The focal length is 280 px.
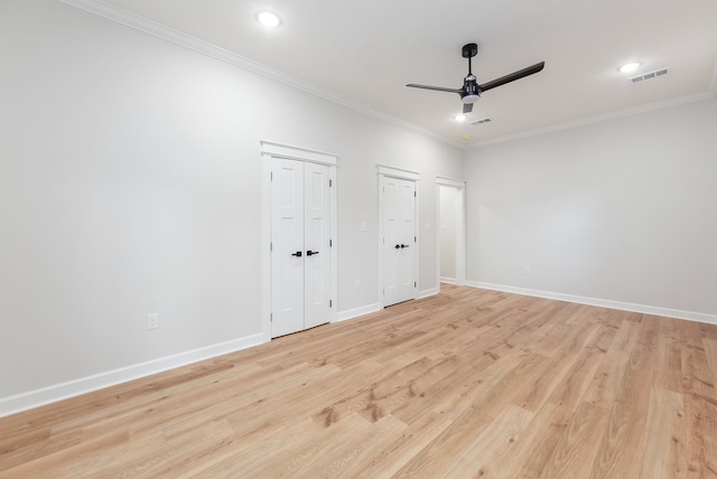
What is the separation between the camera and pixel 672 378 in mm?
2379

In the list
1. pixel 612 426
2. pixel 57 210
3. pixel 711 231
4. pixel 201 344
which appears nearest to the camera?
pixel 612 426

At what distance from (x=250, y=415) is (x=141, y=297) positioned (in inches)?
57.5

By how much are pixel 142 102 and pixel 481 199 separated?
579 cm

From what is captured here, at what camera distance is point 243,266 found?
306 cm

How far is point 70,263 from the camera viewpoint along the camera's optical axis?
2.19 metres

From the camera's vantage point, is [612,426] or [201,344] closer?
[612,426]

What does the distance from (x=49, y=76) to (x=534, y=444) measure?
4198mm

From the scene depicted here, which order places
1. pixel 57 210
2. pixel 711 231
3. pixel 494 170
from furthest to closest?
1. pixel 494 170
2. pixel 711 231
3. pixel 57 210

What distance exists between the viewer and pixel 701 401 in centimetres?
207

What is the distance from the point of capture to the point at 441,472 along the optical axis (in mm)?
1473

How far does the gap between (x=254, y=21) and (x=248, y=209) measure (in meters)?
1.73

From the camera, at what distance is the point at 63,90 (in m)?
2.16

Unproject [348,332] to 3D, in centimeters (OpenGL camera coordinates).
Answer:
(-12, -116, -349)

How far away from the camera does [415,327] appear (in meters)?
3.68

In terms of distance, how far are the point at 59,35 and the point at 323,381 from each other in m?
3.42

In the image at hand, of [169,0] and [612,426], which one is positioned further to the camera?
[169,0]

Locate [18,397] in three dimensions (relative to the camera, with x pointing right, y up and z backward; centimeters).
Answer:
(-243, -113, -201)

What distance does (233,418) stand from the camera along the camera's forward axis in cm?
193

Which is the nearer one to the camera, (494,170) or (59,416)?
(59,416)

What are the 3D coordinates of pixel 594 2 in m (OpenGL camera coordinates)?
(1.89, 1.90, -2.25)

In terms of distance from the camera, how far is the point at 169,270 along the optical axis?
2615 millimetres

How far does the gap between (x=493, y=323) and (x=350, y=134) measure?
3297 mm
